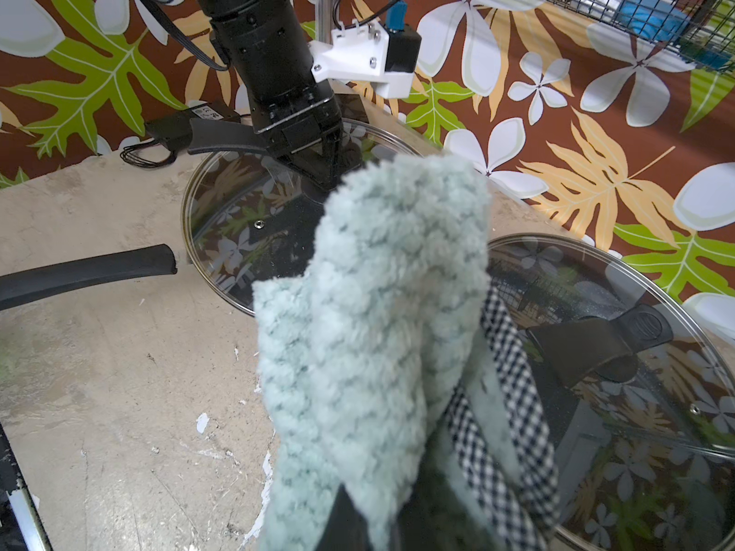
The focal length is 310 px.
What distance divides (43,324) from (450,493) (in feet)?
1.565

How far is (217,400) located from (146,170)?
0.381 meters

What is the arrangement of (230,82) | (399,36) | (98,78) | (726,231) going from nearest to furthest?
1. (399,36)
2. (726,231)
3. (98,78)
4. (230,82)

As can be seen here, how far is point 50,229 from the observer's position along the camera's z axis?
0.422 meters

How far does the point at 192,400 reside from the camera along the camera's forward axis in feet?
1.075

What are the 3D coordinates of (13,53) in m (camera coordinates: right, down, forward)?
(-0.467, -0.272, 0.417)

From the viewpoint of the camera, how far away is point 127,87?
1.719 feet

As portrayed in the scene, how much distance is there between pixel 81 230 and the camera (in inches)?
16.84

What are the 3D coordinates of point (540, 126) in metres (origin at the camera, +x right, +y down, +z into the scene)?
(0.299, -0.238, 0.524)

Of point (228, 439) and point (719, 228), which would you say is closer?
point (228, 439)

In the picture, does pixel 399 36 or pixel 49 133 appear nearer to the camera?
pixel 399 36

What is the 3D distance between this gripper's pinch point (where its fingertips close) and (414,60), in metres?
0.264

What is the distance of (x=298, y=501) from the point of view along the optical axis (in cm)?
7.9

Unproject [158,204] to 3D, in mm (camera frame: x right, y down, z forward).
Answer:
(-311, -99, 467)

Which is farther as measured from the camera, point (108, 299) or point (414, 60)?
point (108, 299)

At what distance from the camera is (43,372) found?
0.328 meters

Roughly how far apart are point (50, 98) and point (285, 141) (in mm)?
486

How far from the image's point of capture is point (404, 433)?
0.064 m

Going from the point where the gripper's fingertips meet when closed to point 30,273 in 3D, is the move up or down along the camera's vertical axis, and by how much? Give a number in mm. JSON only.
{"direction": "up", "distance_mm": 52}

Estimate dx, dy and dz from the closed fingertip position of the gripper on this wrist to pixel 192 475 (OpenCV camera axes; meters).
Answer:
(-0.166, 0.124, 0.198)

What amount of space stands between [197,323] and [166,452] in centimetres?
12.8

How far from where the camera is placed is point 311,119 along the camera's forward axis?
0.767 ft

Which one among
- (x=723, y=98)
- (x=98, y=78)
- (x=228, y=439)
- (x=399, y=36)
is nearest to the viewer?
(x=399, y=36)

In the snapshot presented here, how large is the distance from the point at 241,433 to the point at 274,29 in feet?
1.072

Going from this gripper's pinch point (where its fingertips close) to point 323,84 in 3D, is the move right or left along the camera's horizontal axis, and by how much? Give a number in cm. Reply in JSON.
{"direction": "left", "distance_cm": 3.6}

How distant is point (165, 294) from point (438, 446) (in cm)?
41.6

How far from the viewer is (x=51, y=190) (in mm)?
458
